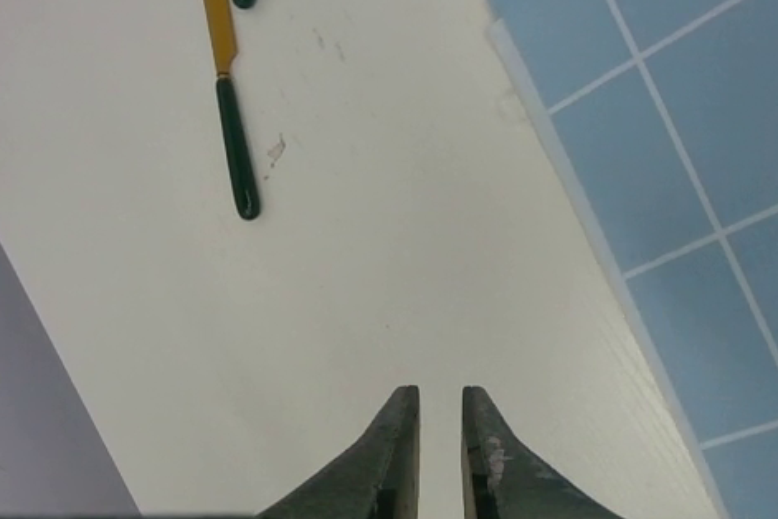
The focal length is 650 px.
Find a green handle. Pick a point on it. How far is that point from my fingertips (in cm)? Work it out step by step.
Where the fingertips would meet: at (437, 399), depth ≈ 14.9 cm
Green handle: at (245, 185), depth ≈ 37.4 cm
Forward = object depth − fingertip depth = 37.4 − 14.9 = 22.5 cm
Right of the fingertips ≈ -11.5 cm
Down from the fingertips ≈ -9.5 cm
Total distance = √(forward² + right² + down²) = √(22.5² + (-11.5)² + (-9.5)²) = 27.0 cm
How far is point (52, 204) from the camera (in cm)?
46.9
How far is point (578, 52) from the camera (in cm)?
28.3
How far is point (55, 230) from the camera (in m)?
0.471
